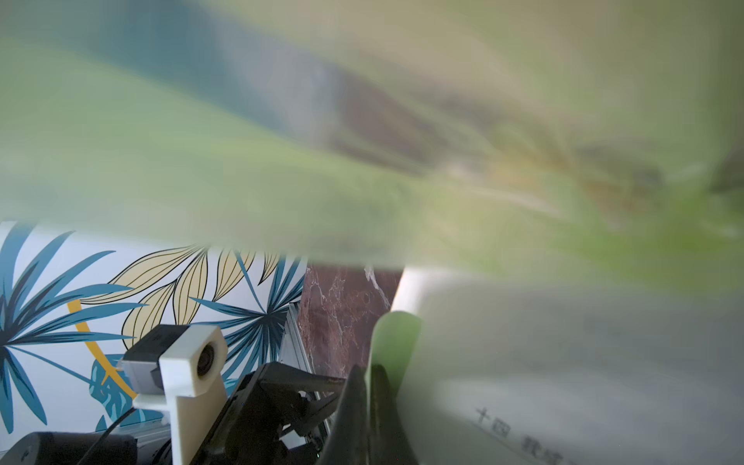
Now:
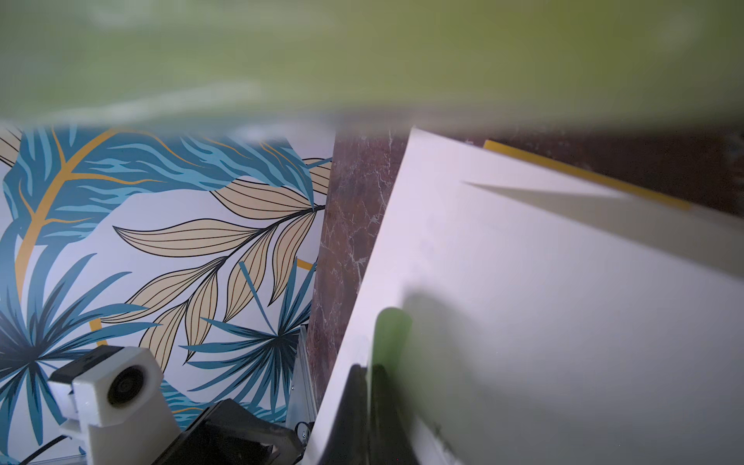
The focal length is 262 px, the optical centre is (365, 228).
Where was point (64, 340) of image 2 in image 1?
[38, 322]
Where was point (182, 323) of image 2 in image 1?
[170, 303]
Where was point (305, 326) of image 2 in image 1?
[294, 303]
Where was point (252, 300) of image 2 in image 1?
[243, 279]
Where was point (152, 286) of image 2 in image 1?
[137, 265]
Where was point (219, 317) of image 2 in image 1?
[208, 297]
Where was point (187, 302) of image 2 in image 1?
[175, 282]
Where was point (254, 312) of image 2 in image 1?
[244, 291]
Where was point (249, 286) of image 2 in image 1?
[240, 266]
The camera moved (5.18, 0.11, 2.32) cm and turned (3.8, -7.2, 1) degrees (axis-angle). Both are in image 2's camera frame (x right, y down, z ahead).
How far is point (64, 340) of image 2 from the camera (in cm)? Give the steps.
Match in image 1: (38, 322)
Lens distortion: small, but non-square pixels can throw off triangulation
Depth by eye ≈ 46.1 cm
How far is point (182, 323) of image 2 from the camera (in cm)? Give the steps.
Match in image 1: (170, 303)
Lens distortion: small
Corrected for the turn = (170, 303) rotated by (-3.8, 7.2, -1) degrees = (215, 318)
Shift in x = 215 − 182 = 33 px
Pixels from centre = 215 − 365 = -150 px
Depth = (focal length × move right − pixels from centre × move ahead) / shift = (262 × 5.18 − (-150) × 2.32) / 33 = (1357.16 − (-348)) / 33 = 1705.16 / 33 = 51.7 cm
